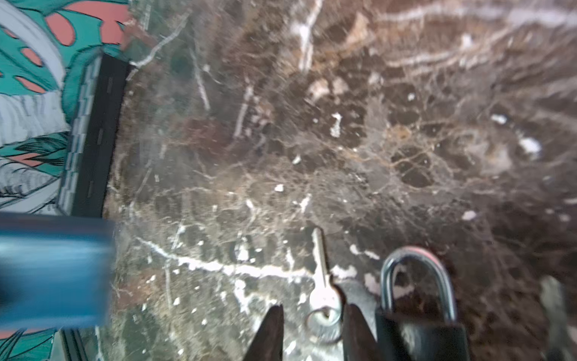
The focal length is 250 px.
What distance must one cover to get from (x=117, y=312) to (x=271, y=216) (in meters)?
0.274

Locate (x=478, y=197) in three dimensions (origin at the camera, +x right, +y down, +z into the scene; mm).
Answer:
(69, 6, 86)

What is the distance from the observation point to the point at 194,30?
0.899 ft

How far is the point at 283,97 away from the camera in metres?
0.165

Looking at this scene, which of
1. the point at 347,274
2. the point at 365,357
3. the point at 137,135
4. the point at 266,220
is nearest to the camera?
the point at 365,357

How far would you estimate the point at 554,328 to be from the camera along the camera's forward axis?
7.0 cm

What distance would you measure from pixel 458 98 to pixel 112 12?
25.14 inches

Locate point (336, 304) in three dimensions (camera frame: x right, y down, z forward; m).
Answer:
(0.024, 0.055, 0.121)

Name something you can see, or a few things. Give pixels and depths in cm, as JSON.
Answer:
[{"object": "small silver key", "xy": [321, 291], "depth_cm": 12.7}, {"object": "brown marble tabletop", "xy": [421, 115], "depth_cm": 10.3}]

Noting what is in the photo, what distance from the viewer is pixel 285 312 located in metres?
0.143

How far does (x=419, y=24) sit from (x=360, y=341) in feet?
0.398

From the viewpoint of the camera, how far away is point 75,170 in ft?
1.333

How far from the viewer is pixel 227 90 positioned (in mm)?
213

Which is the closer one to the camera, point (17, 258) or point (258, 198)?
point (17, 258)

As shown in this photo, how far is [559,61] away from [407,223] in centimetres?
7.2

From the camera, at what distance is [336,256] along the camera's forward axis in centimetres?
12.5

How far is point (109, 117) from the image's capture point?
0.411 m

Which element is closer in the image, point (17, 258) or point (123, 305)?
point (17, 258)
